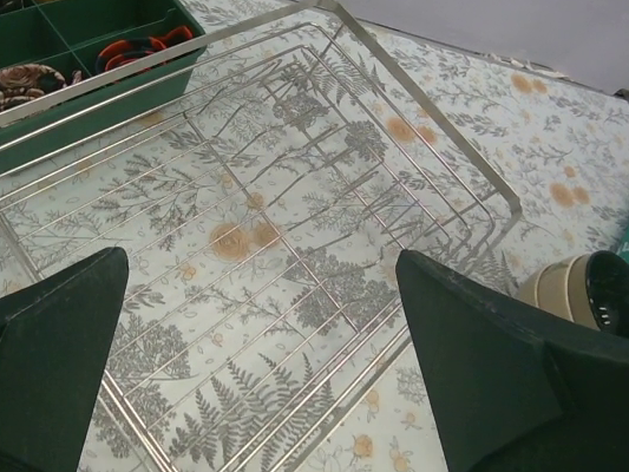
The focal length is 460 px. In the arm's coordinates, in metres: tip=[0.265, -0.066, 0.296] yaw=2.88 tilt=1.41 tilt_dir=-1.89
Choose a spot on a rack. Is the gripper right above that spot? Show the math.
Rack: at (263, 198)
Going straight down, the gripper lands at: (148, 384)
Gap right in the picture ≈ 0.093 m
Gap up in the picture ≈ 0.189 m
Picture right, in the arm's axes = (cos(yaw), sin(yaw)) = (cos(2.88), sin(2.88)) = (-0.966, 0.259)
Picture up, in the arm's axes = (-sin(yaw), cos(yaw)) = (-0.259, -0.966)
Move = gap right · picture right + gap up · picture up = 0.093 · (-0.966, 0.259) + 0.189 · (-0.259, -0.966) = (-0.139, -0.158) m
New position = tip + move = (0.265, -0.066) + (-0.139, -0.158) = (0.126, -0.224) m
Length of the move = √((-0.139)² + (-0.158)²) = 0.210 m
Lined up (within 0.02 m)? 0.210 ≥ 0.02, so no
